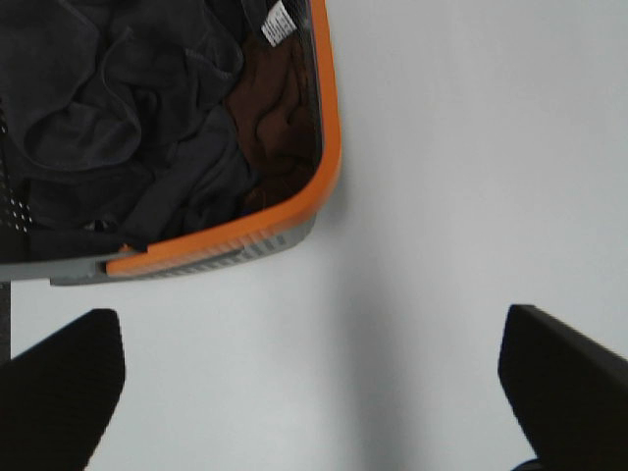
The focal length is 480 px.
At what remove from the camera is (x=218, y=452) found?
1.389ft

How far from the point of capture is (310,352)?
43.9 centimetres

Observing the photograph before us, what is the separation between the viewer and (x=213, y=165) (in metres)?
0.401

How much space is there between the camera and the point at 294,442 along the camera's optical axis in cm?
42.4

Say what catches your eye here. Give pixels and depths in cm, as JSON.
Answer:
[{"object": "small white tag", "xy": [280, 22], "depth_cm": 40.4}, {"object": "towel", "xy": [119, 129], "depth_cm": 41.2}, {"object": "brown cloth", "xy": [280, 118], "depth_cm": 37.3}]

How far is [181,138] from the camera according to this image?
1.435 feet

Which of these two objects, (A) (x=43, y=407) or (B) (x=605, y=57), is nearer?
(A) (x=43, y=407)

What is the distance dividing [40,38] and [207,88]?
0.142m

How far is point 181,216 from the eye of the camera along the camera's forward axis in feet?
1.240

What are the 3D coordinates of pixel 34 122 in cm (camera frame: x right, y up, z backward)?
(-22.6, 7.5, -39.8)

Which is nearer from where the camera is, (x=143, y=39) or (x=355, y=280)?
(x=143, y=39)

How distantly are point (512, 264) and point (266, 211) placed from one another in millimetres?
287

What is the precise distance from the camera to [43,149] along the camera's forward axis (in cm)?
39.8

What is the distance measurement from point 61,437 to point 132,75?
347 mm

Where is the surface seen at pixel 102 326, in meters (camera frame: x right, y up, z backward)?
(-0.046, -0.025, -0.108)

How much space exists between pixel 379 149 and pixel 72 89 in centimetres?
28.2

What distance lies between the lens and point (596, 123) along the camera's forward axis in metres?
0.484

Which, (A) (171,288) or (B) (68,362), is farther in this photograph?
(A) (171,288)
